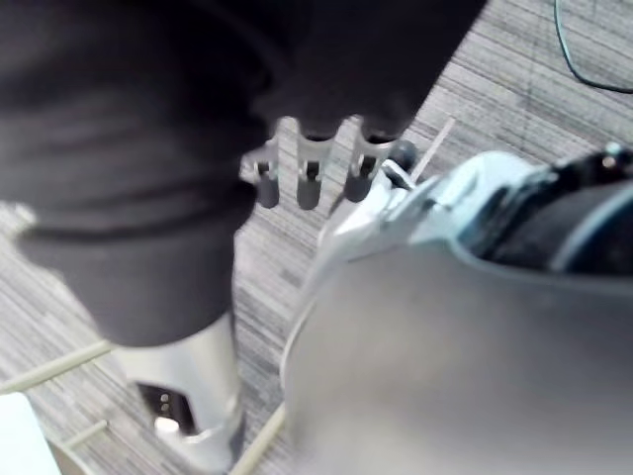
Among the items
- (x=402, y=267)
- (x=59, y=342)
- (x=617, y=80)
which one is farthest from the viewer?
(x=59, y=342)

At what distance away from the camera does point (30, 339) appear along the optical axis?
0.870m

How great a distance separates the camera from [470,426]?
0.209ft

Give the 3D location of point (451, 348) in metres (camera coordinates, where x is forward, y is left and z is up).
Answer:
(0.075, -0.036, -0.025)

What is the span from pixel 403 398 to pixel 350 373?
0.75 inches

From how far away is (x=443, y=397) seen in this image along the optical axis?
0.230ft

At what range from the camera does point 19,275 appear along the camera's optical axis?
85.2 centimetres

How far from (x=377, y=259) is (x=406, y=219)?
2.4 centimetres

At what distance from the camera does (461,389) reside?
0.068m

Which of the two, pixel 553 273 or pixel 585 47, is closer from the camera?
pixel 553 273

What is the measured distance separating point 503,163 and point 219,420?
0.516 ft

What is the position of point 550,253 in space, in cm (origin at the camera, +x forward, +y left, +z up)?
(7.6, -6.2, -0.1)

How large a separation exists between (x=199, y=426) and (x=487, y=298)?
0.258ft

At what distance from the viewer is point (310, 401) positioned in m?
0.101

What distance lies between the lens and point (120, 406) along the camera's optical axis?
2.596ft

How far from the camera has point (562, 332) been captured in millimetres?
63

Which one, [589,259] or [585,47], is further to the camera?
[585,47]

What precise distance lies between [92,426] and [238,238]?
65.5cm

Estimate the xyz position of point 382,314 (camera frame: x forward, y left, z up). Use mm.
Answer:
(95, -24, -21)

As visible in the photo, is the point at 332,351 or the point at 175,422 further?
the point at 332,351

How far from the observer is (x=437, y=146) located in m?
0.544

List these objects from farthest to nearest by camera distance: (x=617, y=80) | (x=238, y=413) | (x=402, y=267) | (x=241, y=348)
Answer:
1. (x=241, y=348)
2. (x=617, y=80)
3. (x=402, y=267)
4. (x=238, y=413)
